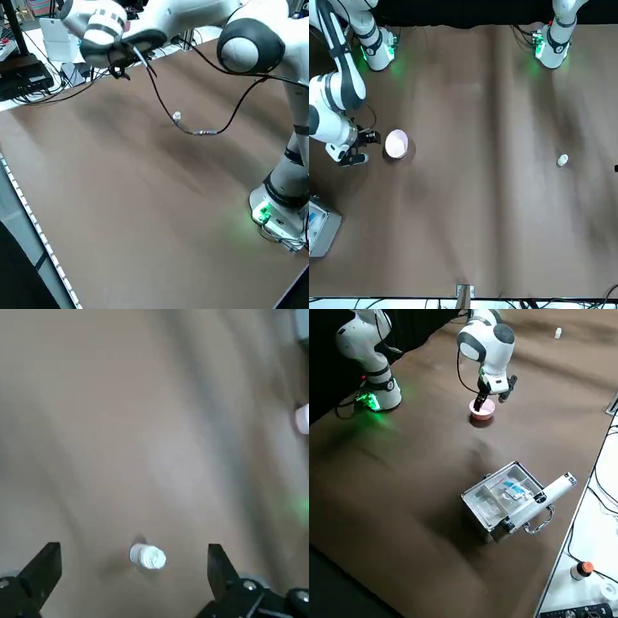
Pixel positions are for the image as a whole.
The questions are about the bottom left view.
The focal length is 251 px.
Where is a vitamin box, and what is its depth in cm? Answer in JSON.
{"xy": [148, 557], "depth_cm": 37.4}
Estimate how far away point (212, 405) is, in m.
0.606
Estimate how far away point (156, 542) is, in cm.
44.5
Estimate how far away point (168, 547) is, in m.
0.462
